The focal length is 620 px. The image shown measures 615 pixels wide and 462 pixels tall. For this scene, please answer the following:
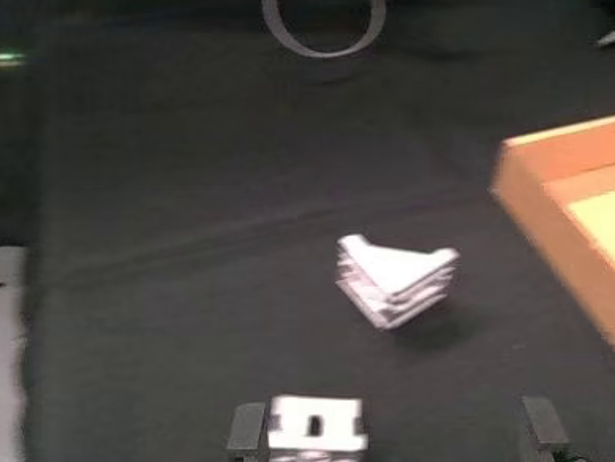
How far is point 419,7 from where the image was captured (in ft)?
1.783

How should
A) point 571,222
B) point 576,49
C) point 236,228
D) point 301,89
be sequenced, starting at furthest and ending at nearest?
point 576,49 → point 301,89 → point 236,228 → point 571,222

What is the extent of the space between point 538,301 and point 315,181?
0.488ft

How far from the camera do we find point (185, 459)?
267mm

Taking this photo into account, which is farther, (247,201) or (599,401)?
(247,201)

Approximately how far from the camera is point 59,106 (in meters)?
0.426

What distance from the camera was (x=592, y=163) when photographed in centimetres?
39.3

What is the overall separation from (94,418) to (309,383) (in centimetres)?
9.5

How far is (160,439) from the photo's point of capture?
10.75 inches

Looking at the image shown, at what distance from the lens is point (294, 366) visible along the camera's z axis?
0.977 feet

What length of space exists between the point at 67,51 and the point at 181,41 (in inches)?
3.28

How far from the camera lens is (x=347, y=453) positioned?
23.2cm

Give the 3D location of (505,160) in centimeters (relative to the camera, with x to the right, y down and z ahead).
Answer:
(11.8, -4.2, 36.3)

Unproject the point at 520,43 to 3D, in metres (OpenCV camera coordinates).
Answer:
(0.181, -0.159, 0.513)

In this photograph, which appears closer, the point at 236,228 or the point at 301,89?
the point at 236,228

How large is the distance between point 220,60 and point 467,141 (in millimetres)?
194

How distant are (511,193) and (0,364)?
3.267ft

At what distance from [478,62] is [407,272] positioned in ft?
0.866

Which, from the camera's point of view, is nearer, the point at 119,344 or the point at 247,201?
the point at 119,344

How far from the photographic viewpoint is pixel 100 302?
0.321 metres

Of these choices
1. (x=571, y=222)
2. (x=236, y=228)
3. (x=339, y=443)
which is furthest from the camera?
(x=236, y=228)

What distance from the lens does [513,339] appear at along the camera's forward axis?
311mm

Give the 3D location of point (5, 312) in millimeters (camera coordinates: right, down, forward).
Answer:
(-542, 146, 1157)
